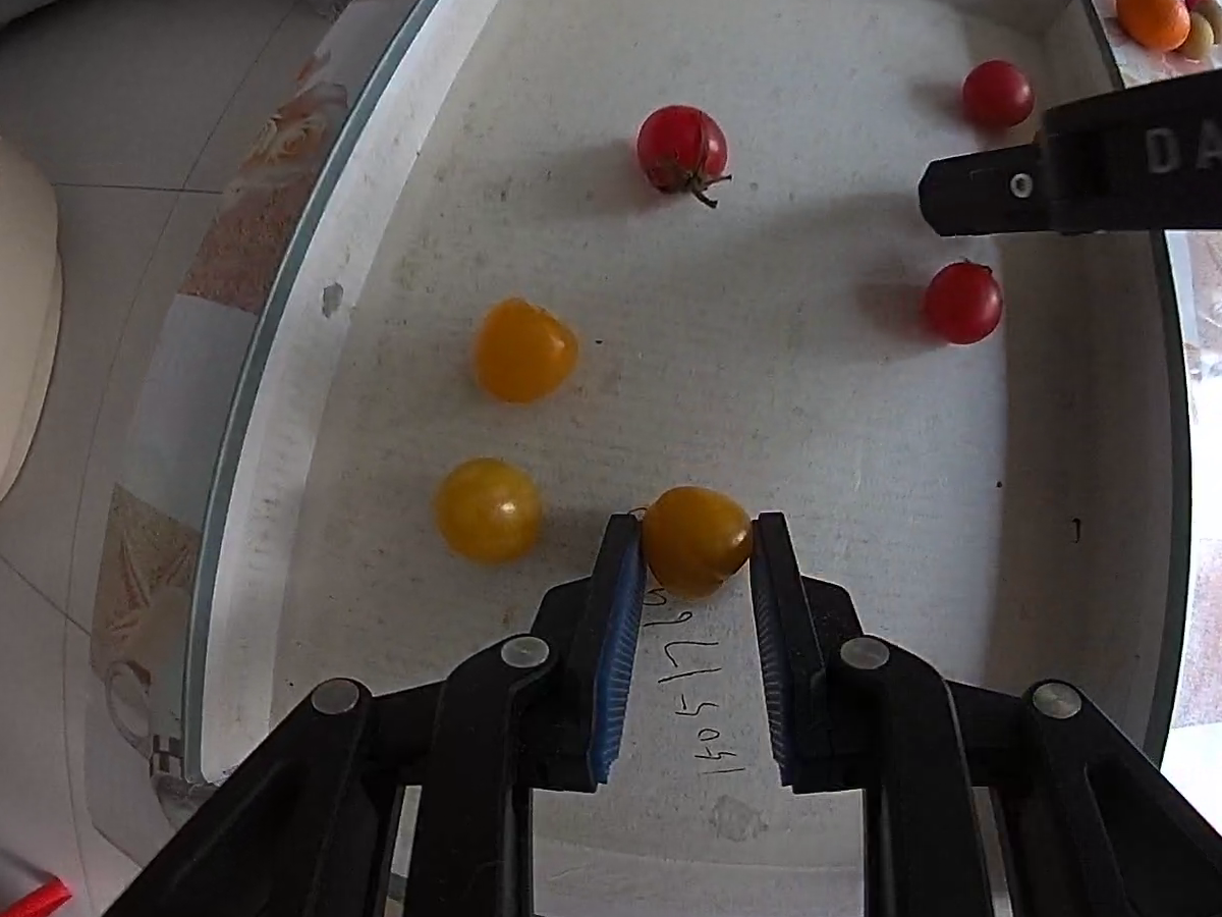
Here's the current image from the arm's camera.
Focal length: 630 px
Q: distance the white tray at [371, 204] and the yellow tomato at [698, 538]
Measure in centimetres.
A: ~11.6 centimetres.
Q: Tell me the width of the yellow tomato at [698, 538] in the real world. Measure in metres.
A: ~0.022 metres.
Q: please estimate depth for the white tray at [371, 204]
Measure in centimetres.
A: ~14.2 centimetres.
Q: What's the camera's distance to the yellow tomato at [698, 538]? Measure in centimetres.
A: ~11.2 centimetres.
